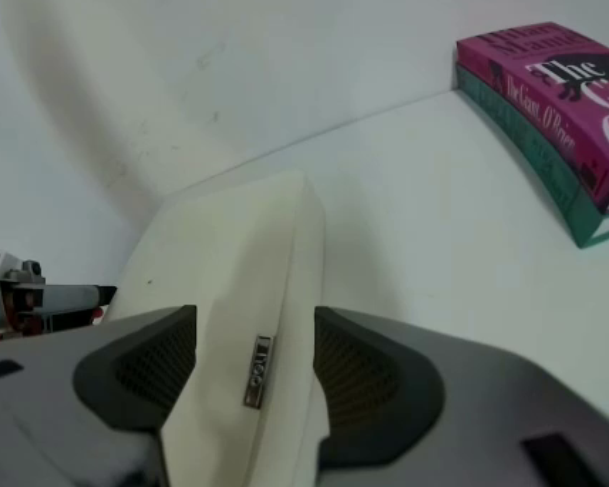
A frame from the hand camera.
Q1. Compare the depth of pixel (54, 191) and pixel (101, 229). Which is farther? Reply in plain English.
A1. Out of pixel (54, 191) and pixel (101, 229), the one further from the camera is pixel (101, 229).

Q2. What is the distance between the camera and pixel (80, 86)? Reply in plain English.
A2. From where the picture was taken, pixel (80, 86) is about 203mm away.

Q3. How much distance separates the camera from pixel (239, 90)? Reply in plain English.
A3. From the viewpoint of this photo, pixel (239, 90) is 254mm away.

Q4. How far does the camera sit from pixel (262, 70)? Reply in plain English.
A4. Looking through the camera, pixel (262, 70) is about 229mm away.

Q5. Quick one: depth of pixel (106, 77)? Reply in plain English.
A5. The camera is separated from pixel (106, 77) by 203mm.

Q6. Looking at this photo, what's the depth of pixel (73, 83)? Reply in plain English.
A6. The range from the camera to pixel (73, 83) is 193mm.

